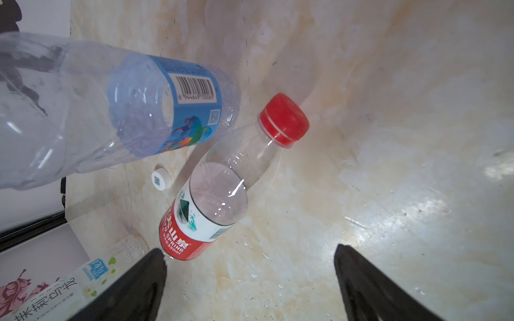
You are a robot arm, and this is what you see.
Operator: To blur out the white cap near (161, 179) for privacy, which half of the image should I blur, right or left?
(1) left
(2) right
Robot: (1)
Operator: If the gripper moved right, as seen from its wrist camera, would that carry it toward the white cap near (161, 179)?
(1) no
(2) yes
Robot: (1)
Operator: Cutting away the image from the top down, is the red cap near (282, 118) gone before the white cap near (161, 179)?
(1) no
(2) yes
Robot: (2)
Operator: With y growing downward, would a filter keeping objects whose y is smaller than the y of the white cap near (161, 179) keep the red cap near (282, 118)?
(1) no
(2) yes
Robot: (2)
